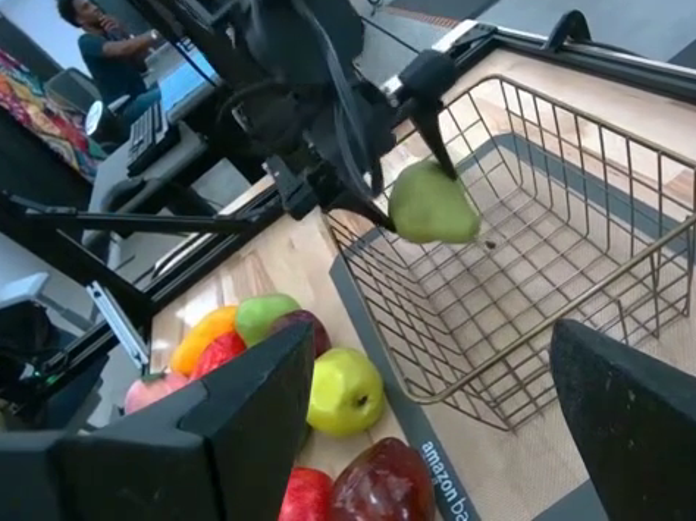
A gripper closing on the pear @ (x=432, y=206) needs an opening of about 0.07 m.
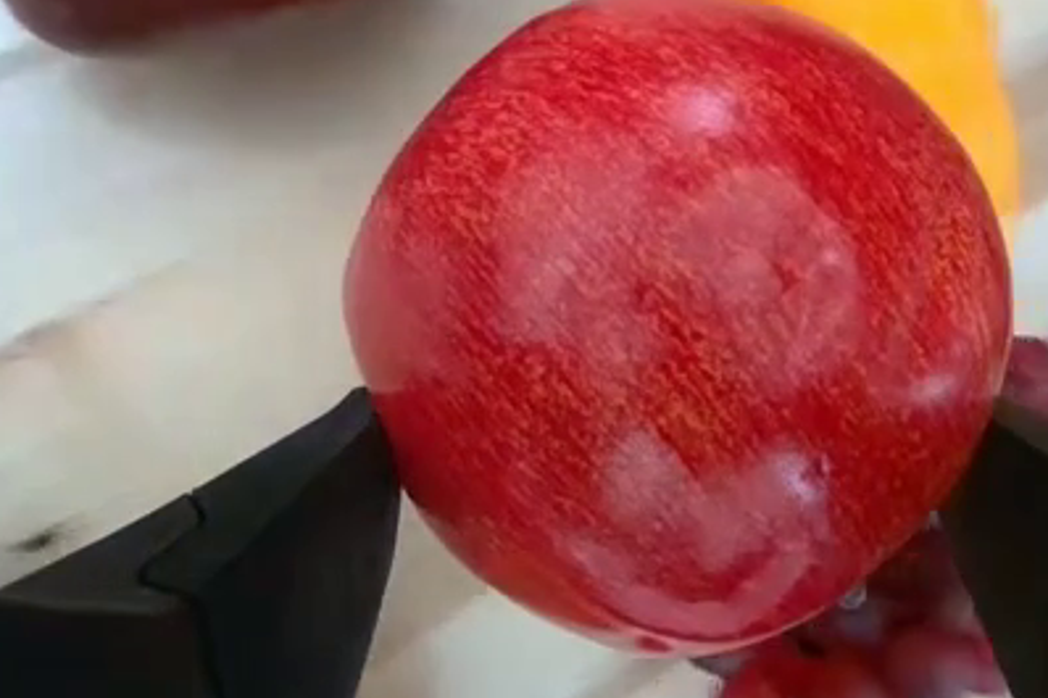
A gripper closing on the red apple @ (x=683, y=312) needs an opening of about 0.07 m.
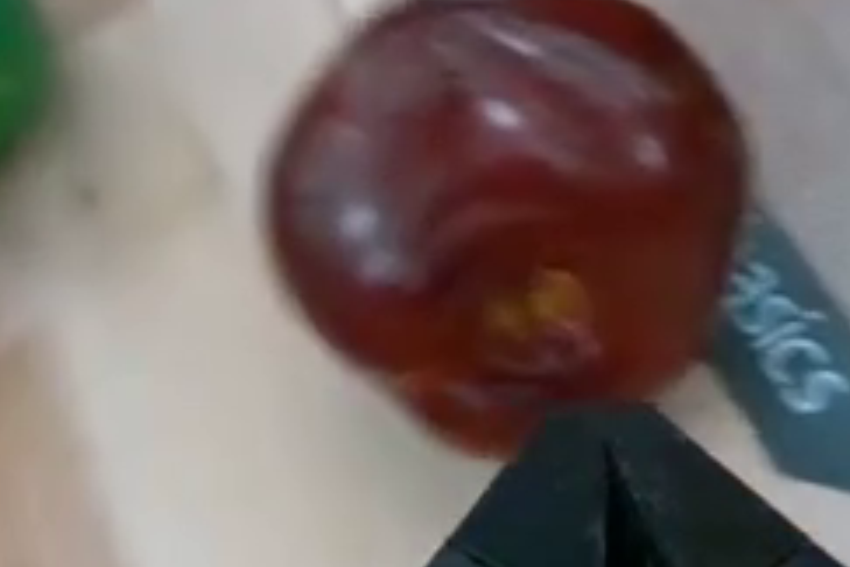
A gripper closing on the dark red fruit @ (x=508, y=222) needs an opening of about 0.07 m.
